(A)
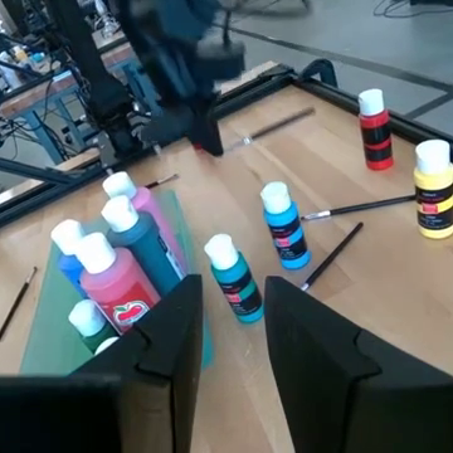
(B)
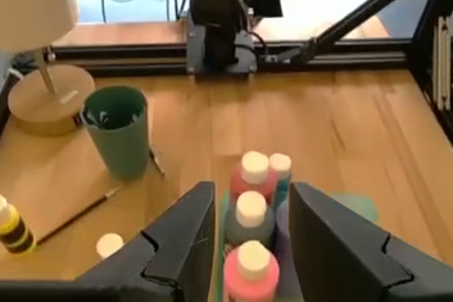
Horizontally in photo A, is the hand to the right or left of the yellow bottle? left
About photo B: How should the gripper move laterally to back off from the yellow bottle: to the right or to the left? right
